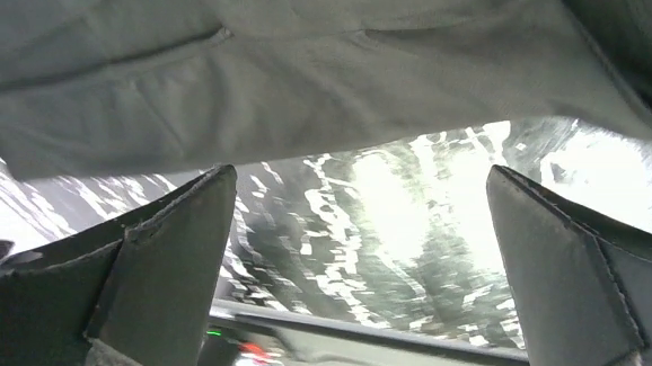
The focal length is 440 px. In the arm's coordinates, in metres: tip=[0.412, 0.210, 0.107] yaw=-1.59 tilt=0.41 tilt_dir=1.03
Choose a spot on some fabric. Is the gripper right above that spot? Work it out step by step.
Fabric: at (217, 2)
Where the gripper would land: (430, 44)
Offset right in the image ~ -0.122 m
Offset up in the image ~ 0.007 m
Image right, in the arm's axes = (cos(yaw), sin(yaw)) = (cos(-1.59), sin(-1.59)) = (-0.019, -1.000)
Image up, in the arm's axes = (-sin(yaw), cos(yaw)) = (1.000, -0.019)
Move = offset right * image right + offset up * image up = -0.122 * (-0.019, -1.000) + 0.007 * (1.000, -0.019) = (0.009, 0.122) m
New position = tip + move = (0.412, 0.210) + (0.009, 0.122) = (0.421, 0.332) m
Distance to move = sqrt(0.009**2 + 0.122**2) = 0.122 m
Lined up (within 0.02 m)? 0.122 >= 0.02, so no
